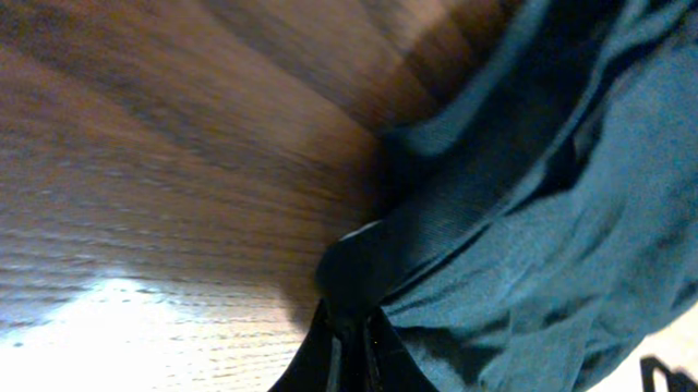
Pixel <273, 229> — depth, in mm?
78 millimeters
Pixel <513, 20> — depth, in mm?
81 millimeters
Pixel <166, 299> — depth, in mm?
72 millimeters
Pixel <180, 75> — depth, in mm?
52 millimeters
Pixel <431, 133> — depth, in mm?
84 millimeters
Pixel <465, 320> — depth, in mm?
127 millimeters
